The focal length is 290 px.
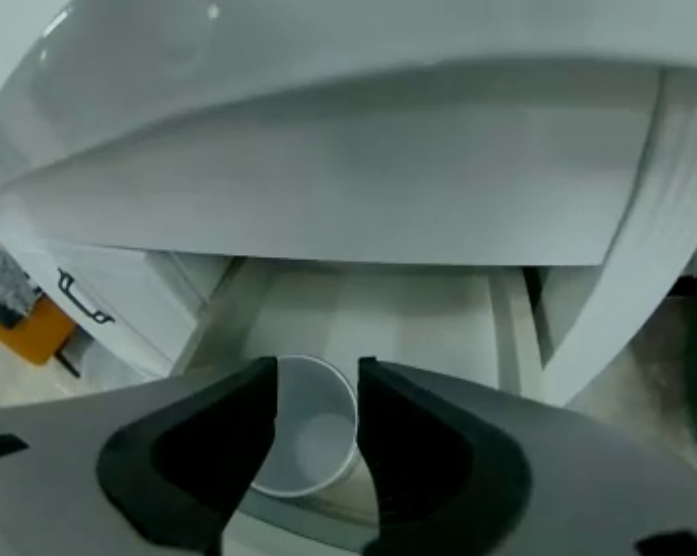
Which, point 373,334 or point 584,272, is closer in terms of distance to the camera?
point 584,272

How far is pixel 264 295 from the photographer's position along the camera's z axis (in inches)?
12.36

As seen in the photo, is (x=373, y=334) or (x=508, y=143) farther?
(x=373, y=334)

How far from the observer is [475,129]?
84 millimetres

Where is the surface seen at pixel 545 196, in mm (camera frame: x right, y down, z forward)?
(74, -27, 97)

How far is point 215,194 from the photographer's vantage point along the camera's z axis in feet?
0.438

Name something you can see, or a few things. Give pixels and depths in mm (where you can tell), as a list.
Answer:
- drawer floor (368,315): 283 mm
- white cup (307,430)
- orange box (38,332)

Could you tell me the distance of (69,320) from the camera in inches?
32.87

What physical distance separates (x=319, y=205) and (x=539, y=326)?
18.4cm

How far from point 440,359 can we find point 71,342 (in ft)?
4.896

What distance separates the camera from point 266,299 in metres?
0.314

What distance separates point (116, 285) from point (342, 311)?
0.875 feet

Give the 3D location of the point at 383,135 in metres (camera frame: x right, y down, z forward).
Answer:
(0.013, -0.048, 0.093)

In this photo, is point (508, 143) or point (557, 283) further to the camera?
point (557, 283)

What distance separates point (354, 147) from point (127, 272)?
264 mm

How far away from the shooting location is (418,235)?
12.5 cm

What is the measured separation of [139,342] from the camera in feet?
1.606

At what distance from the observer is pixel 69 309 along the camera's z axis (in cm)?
54.2
